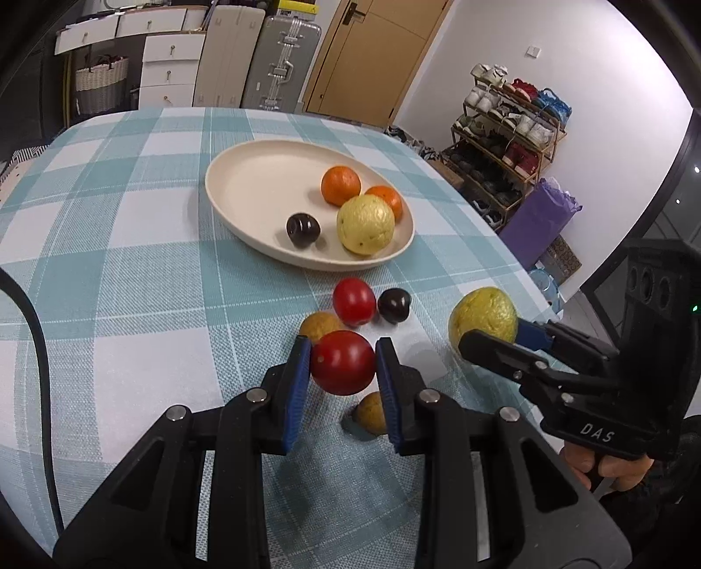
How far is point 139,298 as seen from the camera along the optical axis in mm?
133

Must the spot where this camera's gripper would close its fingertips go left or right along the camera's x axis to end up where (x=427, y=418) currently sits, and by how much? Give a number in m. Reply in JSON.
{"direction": "right", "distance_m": 0.026}

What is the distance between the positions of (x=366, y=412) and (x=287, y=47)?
167.3 centimetres

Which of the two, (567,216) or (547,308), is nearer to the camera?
(547,308)

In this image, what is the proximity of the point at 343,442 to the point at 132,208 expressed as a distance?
236 mm

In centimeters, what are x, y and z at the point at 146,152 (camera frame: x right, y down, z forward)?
(-23.0, -14.3, 22.9)

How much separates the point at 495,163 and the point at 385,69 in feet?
4.148

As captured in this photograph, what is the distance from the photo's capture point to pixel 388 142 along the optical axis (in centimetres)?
51.0

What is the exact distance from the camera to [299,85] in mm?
1310

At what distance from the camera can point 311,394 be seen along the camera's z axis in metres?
0.139

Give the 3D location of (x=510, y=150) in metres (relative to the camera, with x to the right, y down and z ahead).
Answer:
(0.982, -0.721, 1.234)

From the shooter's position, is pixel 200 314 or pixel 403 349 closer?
pixel 200 314

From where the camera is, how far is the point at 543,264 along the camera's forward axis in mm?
1284

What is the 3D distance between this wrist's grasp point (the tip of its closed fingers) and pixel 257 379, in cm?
5.2

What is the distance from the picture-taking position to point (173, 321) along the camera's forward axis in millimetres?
135

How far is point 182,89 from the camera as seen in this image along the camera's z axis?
1041 millimetres

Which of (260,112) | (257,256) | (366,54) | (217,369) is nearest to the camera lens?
(217,369)

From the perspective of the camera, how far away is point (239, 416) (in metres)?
0.067

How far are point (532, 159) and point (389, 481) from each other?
5.450 feet

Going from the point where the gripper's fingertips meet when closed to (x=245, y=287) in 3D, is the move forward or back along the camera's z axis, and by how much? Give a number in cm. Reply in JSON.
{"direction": "forward", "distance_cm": 4.0}

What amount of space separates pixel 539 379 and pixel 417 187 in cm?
34.1

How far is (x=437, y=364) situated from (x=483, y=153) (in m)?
1.869

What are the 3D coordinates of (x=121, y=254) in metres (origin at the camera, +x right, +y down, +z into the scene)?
(-0.159, -0.014, 0.145)

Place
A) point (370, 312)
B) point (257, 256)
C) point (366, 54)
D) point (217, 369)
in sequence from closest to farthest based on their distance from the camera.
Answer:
point (217, 369), point (370, 312), point (257, 256), point (366, 54)

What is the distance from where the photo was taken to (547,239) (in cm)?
116.5

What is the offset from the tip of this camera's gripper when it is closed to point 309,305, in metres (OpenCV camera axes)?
(-0.022, -0.013, 0.049)

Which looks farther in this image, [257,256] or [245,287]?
[257,256]
